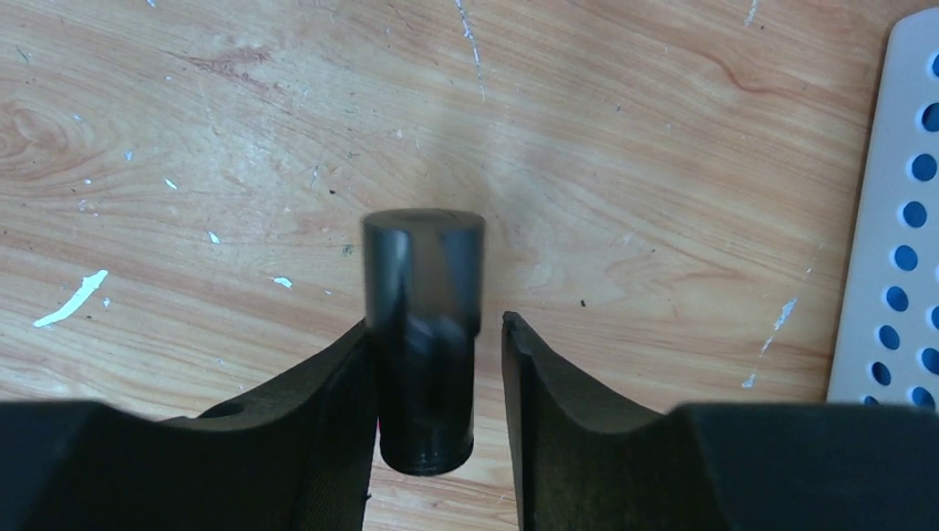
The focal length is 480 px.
How far off is the short dark-grey pipe stub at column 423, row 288 from the hand's fingertips? 4.2 cm
